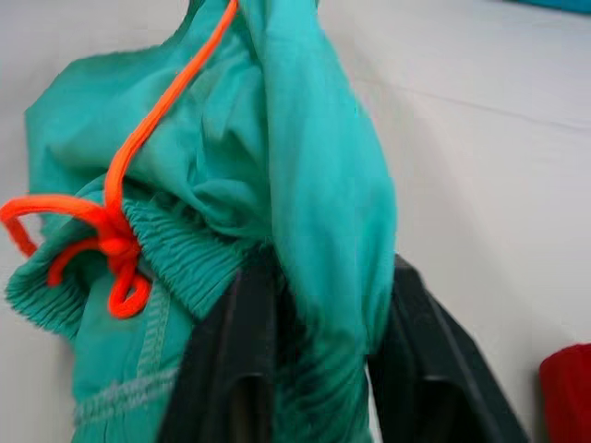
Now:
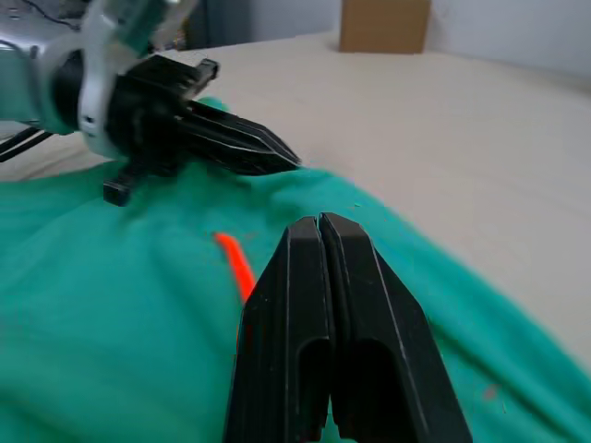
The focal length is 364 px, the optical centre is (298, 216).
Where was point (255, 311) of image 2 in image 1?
on the gripper
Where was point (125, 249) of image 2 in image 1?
out of view
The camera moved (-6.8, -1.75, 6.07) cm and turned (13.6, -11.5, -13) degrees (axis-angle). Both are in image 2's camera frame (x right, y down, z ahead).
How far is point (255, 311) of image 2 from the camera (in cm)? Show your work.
Same point in image 1: it moves with the camera, so can't triangulate
Estimated depth ≈ 6.4 cm
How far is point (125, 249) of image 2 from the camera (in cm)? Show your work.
Same point in image 1: out of view, so can't triangulate
Estimated depth ≈ 18.0 cm
